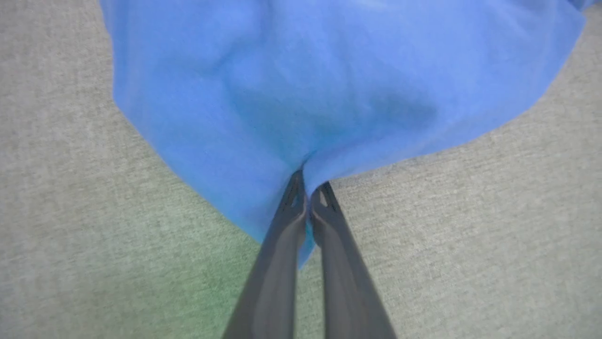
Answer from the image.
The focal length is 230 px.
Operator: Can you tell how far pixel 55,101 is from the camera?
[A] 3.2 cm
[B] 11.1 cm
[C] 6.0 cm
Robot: [B]
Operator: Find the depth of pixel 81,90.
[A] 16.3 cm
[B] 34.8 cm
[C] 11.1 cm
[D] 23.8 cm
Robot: [C]
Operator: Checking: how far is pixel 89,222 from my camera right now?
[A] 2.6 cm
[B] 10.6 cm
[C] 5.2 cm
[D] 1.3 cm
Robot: [B]
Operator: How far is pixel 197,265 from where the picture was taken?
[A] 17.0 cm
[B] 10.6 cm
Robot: [B]
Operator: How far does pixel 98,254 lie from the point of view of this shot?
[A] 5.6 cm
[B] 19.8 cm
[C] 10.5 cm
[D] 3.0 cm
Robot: [C]
